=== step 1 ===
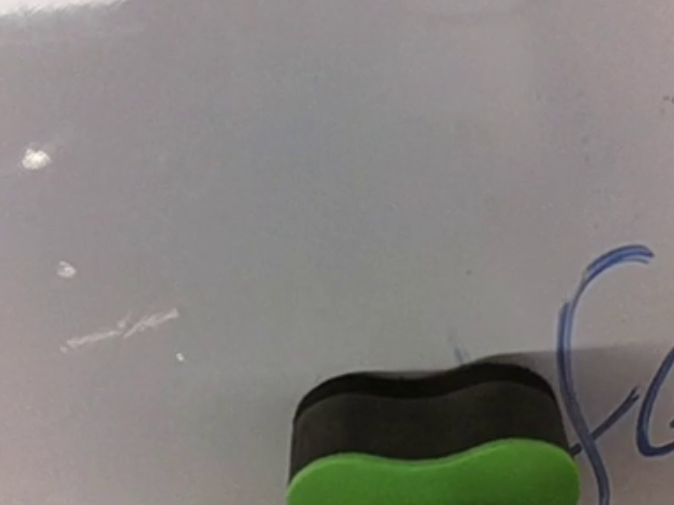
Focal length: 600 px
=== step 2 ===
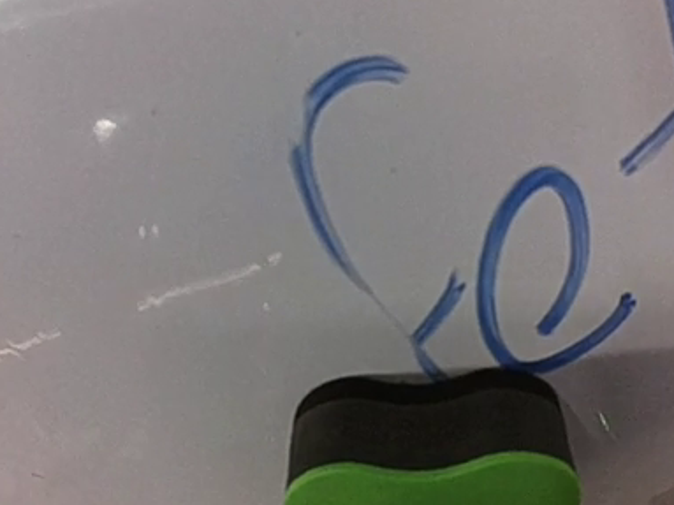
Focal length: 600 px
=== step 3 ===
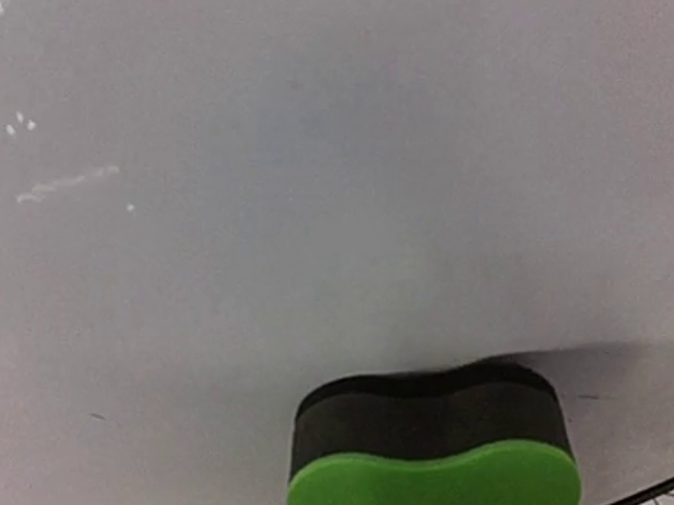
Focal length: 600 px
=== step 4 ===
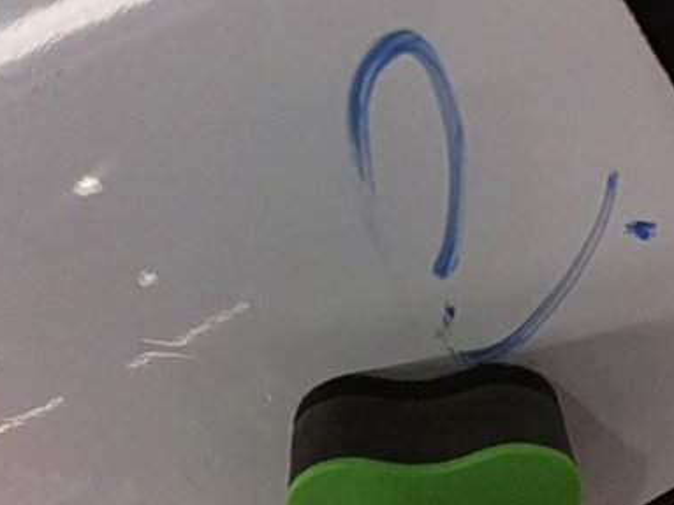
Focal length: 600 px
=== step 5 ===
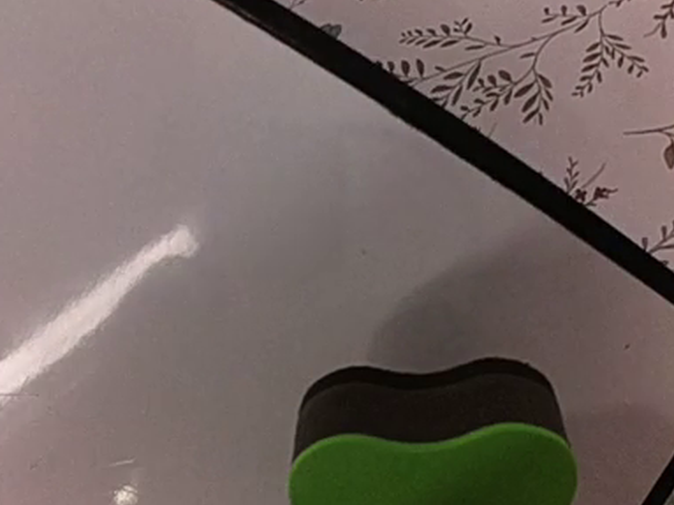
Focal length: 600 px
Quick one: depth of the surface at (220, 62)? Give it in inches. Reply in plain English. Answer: In this image, the depth of the surface at (220, 62) is roughly 4.1 inches.
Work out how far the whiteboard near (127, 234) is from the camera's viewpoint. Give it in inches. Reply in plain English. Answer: The image puts the whiteboard near (127, 234) at a depth of 4.2 inches.
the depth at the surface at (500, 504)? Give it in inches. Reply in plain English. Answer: From where the picture was taken, the surface at (500, 504) is about 2.8 inches away.
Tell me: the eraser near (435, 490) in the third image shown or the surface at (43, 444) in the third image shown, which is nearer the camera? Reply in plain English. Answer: Out of the eraser near (435, 490) in the third image shown and the surface at (43, 444) in the third image shown, closest to the camera is the eraser near (435, 490) in the third image shown.
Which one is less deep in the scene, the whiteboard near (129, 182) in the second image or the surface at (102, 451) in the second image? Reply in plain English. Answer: Of the whiteboard near (129, 182) in the second image and the surface at (102, 451) in the second image, the camera is closer to the whiteboard near (129, 182) in the second image.
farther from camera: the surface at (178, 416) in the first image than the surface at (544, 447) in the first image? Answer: Yep
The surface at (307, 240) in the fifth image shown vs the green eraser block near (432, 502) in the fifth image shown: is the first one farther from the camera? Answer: Yep
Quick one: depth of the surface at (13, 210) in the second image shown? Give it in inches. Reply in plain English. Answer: From the lens, the surface at (13, 210) in the second image shown is about 2.9 inches away.
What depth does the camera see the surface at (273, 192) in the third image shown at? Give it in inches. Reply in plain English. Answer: The estimated depth of the surface at (273, 192) in the third image shown from the camera is 2.7 inches.
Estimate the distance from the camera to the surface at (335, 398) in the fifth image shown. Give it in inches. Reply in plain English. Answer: The camera is separated from the surface at (335, 398) in the fifth image shown by 3.2 inches.
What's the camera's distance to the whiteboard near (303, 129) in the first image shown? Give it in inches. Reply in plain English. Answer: The estimated depth of the whiteboard near (303, 129) in the first image shown from the camera is 2.7 inches.
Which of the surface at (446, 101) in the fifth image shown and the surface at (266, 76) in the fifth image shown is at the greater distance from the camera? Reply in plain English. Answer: Of the surface at (446, 101) in the fifth image shown and the surface at (266, 76) in the fifth image shown, the one sitting further away is the surface at (446, 101) in the fifth image shown.
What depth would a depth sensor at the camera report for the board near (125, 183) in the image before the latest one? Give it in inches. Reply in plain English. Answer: The depth of the board near (125, 183) in the image before the latest one is 3.0 inches.
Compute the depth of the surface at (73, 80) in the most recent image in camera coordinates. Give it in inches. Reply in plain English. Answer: The surface at (73, 80) in the most recent image lies at roughly 4.1 inches from the camera.
